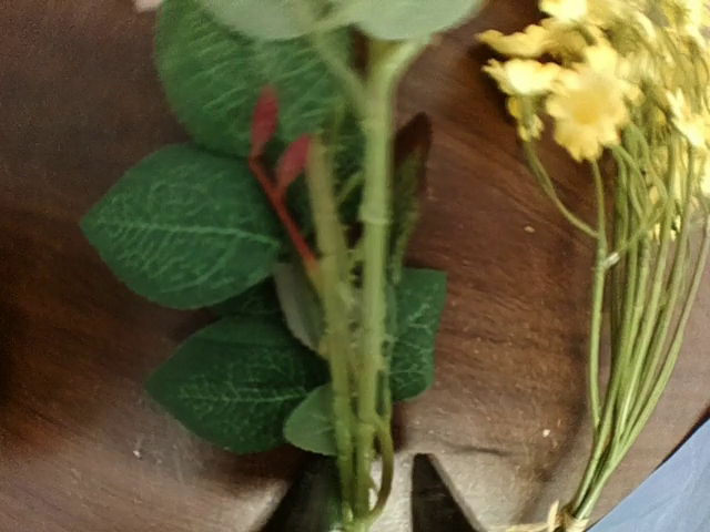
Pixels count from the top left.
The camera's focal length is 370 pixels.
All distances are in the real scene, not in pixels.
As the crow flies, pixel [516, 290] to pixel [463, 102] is 56 mm.
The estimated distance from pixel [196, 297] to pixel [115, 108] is 57 mm.
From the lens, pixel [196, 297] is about 71 mm away.
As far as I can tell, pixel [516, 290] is 102 mm from the camera.
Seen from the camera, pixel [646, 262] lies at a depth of 86 mm.
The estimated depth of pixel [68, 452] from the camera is 80 mm.
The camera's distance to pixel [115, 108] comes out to 75 mm.
